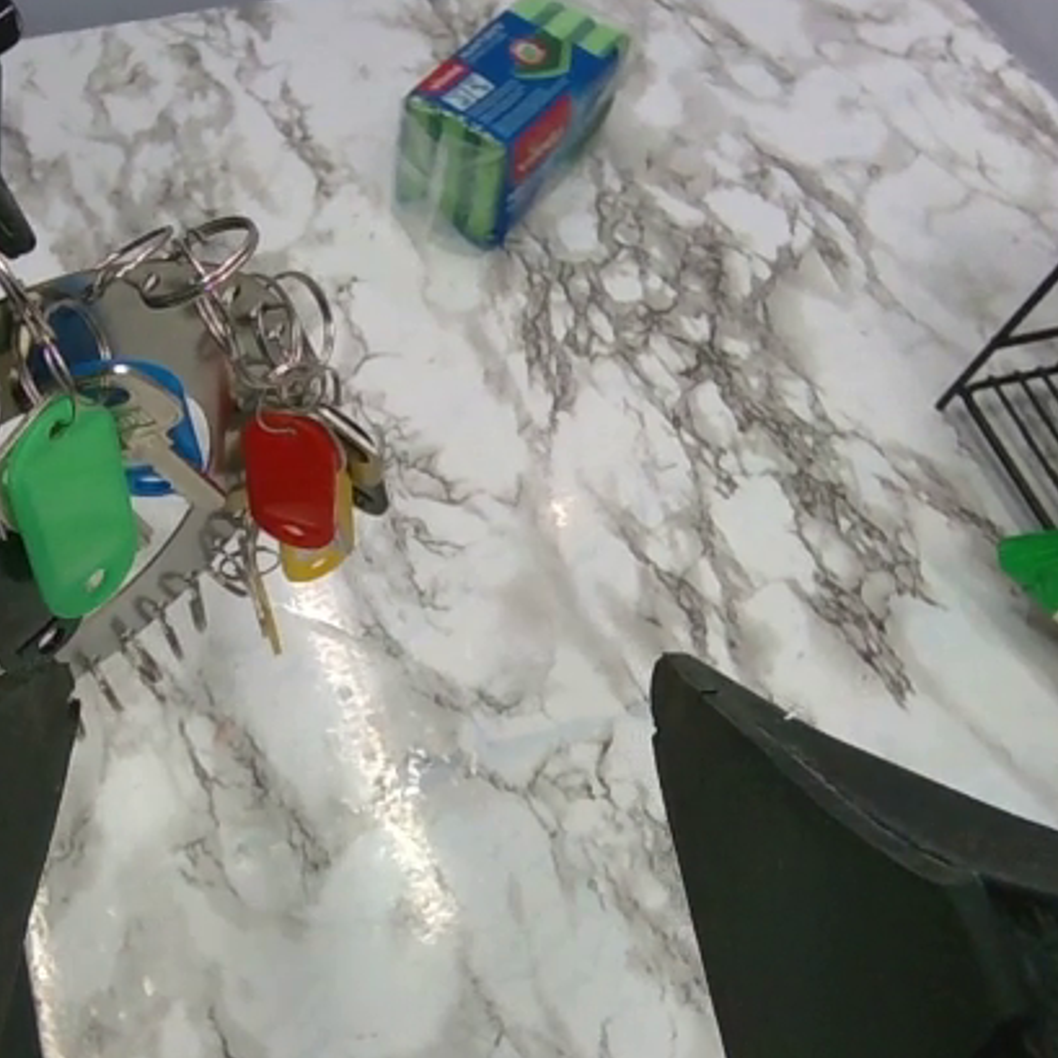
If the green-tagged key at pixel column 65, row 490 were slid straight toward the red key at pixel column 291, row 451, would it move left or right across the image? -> right
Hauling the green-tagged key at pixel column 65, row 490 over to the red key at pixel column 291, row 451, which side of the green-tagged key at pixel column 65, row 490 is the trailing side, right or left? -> left
